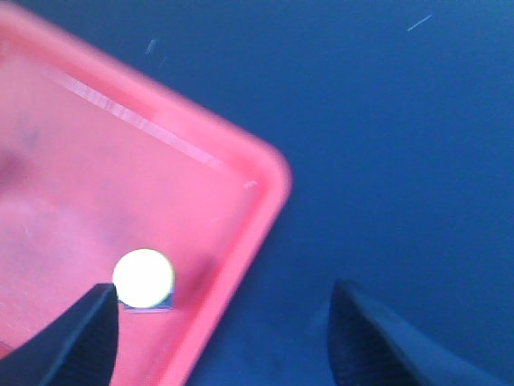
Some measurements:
**Question:** Figure out the distance from the fingertips to the red tray. Answer in cm. Answer in JSON.
**Answer:** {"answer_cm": 30.4}

